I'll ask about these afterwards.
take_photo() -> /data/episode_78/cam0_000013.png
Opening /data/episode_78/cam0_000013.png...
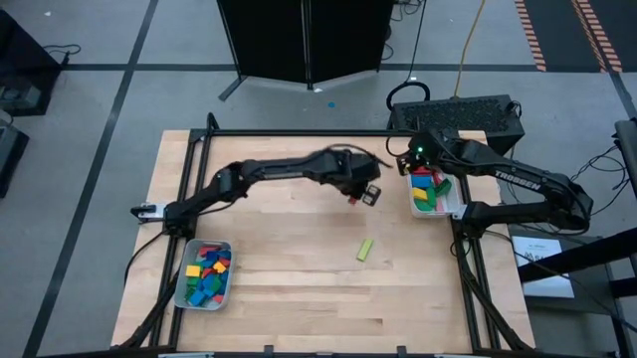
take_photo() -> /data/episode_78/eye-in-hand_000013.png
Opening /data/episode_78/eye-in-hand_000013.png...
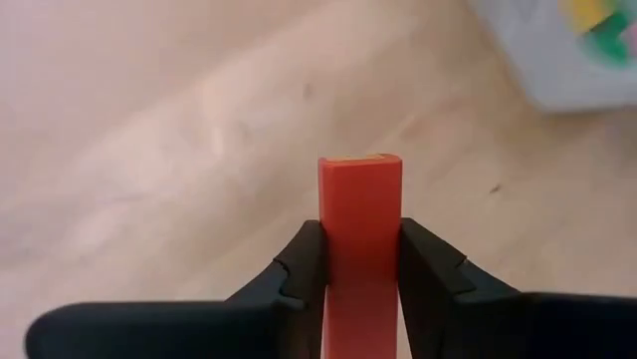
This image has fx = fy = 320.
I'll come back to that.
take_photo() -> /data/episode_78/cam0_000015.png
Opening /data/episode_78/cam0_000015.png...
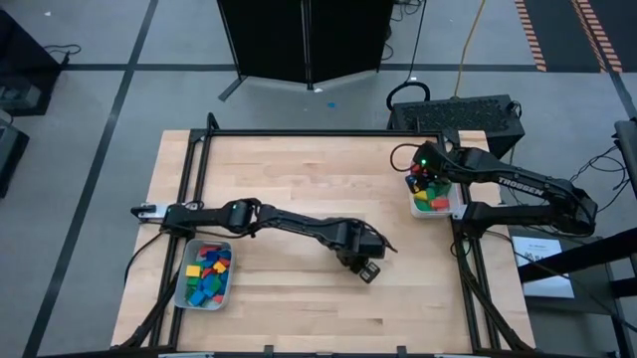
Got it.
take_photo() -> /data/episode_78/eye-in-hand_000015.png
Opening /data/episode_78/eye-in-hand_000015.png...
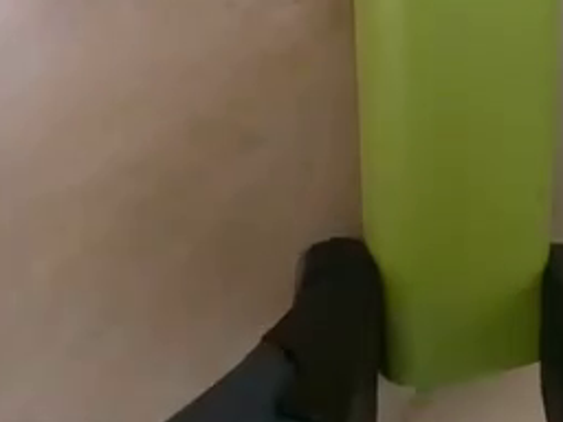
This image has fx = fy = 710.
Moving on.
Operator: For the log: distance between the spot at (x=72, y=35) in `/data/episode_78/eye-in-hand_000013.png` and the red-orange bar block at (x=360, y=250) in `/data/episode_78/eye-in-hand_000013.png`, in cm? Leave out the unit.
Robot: 19
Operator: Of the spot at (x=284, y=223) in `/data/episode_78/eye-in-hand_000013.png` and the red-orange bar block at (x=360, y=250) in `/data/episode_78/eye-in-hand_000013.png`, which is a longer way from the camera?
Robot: spot at (x=284, y=223) in `/data/episode_78/eye-in-hand_000013.png`
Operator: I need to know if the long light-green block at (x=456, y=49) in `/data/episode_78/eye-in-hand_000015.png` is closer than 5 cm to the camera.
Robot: No.
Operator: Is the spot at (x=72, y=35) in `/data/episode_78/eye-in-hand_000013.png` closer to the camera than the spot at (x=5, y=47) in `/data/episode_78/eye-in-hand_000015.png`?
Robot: No.
